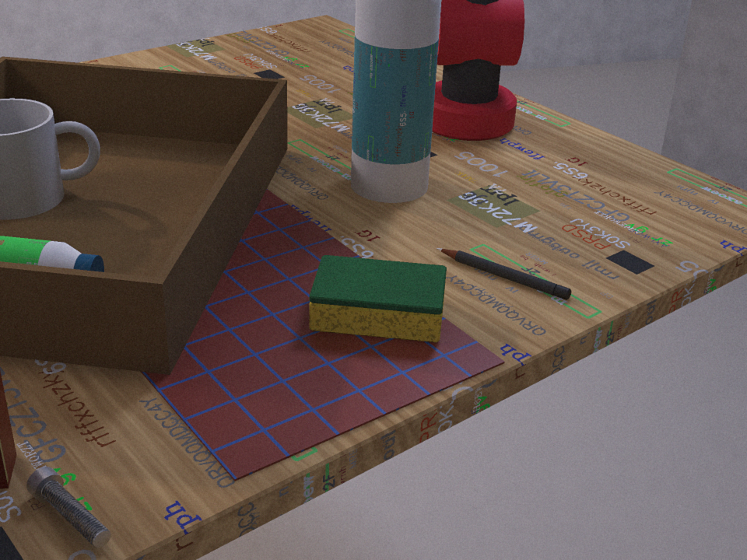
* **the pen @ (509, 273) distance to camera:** 82.8 centimeters.
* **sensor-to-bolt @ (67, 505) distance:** 57.4 centimeters.
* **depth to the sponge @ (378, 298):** 74.0 centimeters.
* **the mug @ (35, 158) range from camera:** 86.8 centimeters.
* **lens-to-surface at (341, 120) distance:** 111.7 centimeters.
